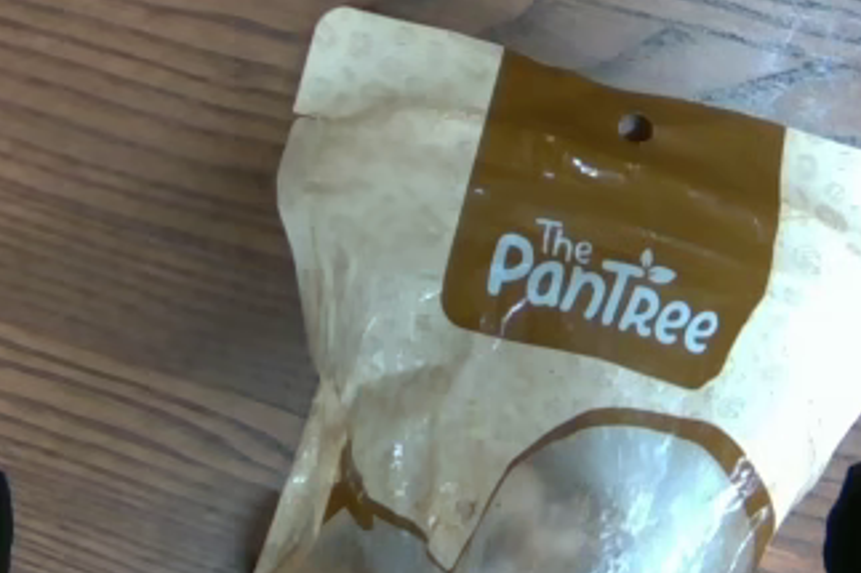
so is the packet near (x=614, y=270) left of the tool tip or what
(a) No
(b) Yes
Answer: (a)
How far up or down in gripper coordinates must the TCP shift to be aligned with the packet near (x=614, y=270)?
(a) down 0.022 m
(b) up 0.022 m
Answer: (a)
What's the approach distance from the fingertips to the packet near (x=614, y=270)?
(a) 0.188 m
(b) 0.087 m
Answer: (b)
